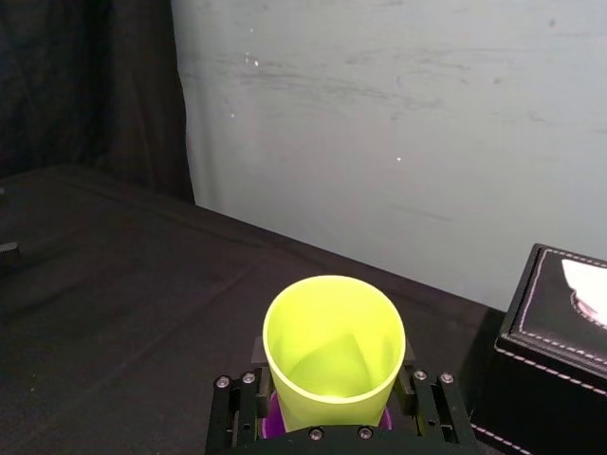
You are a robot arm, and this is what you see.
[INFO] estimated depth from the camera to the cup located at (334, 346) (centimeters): 18.7
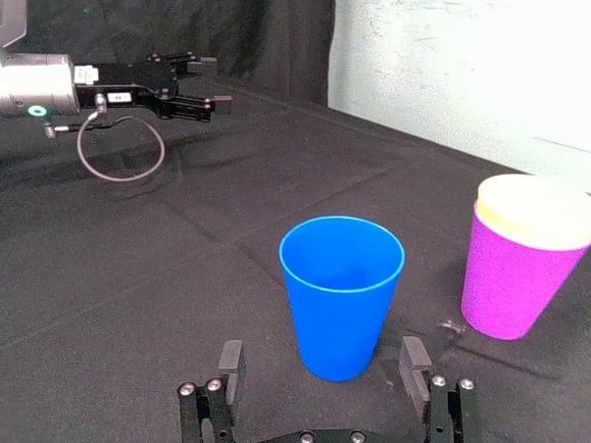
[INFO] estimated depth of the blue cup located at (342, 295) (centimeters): 17.3
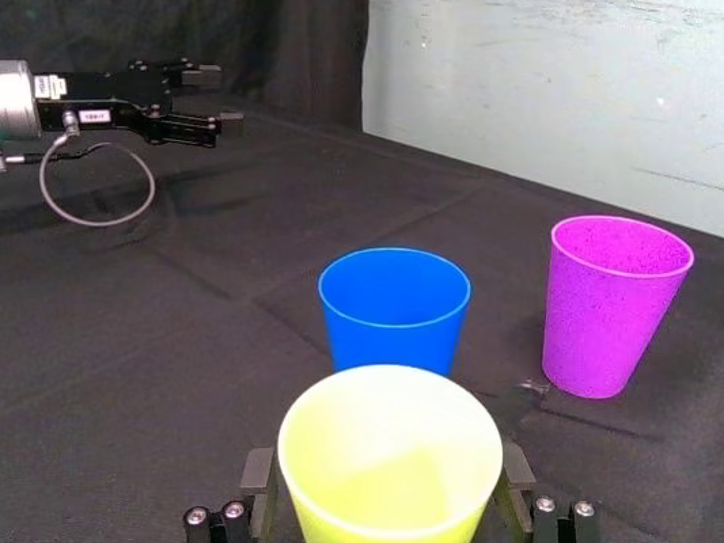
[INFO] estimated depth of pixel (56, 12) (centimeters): 73.4
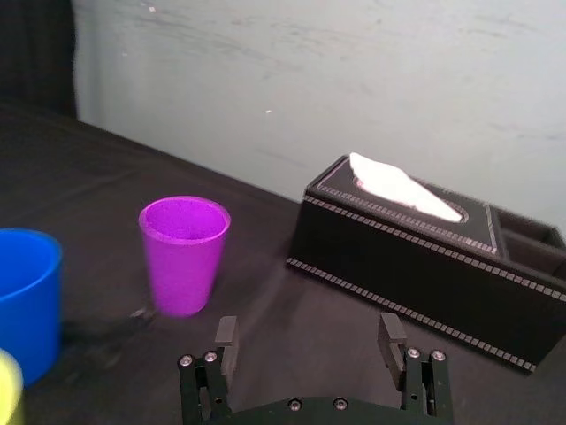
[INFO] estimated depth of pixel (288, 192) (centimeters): 79.8
